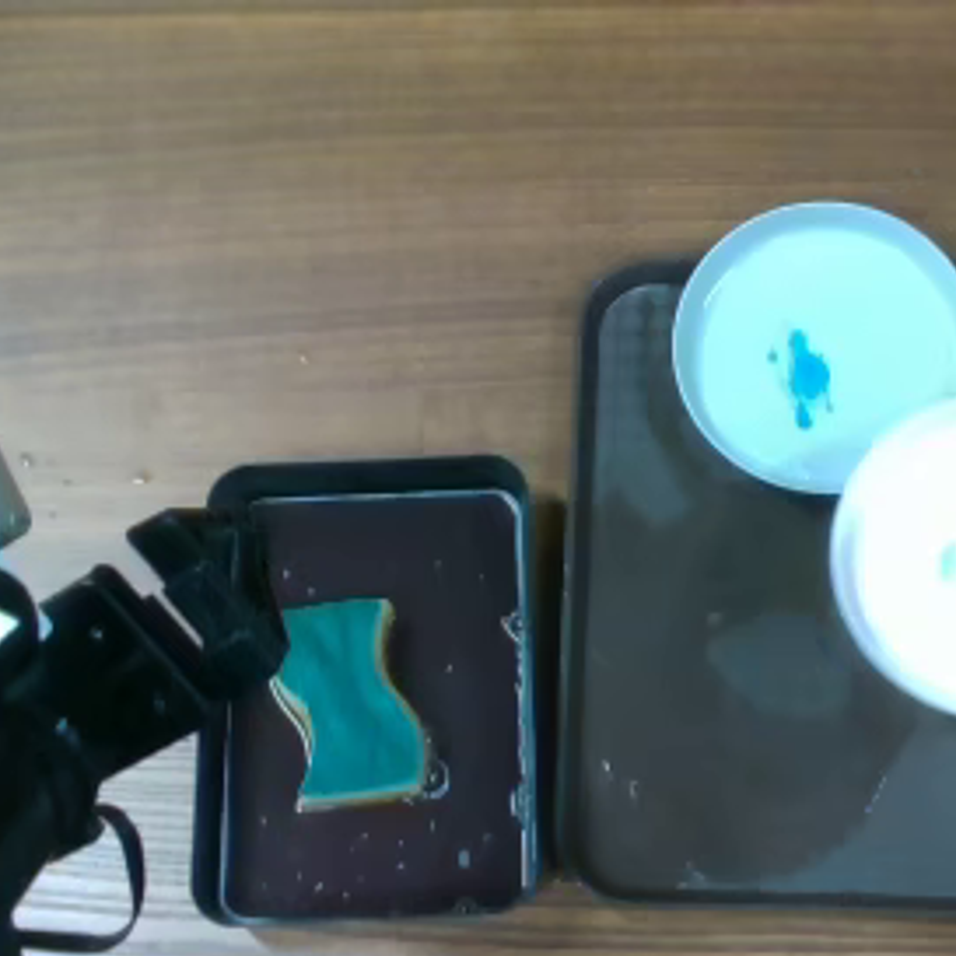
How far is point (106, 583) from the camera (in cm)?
52.9
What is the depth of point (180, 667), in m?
0.543
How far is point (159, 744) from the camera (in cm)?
55.8
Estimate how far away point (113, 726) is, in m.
0.540
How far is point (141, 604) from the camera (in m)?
0.539
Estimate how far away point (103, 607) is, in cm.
53.2
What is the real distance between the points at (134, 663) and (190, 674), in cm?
1.9
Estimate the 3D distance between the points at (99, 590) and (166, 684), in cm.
4.0
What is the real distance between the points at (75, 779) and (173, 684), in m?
0.048
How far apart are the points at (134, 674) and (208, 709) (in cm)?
2.7
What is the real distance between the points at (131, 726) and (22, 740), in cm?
5.7
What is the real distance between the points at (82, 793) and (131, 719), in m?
0.041
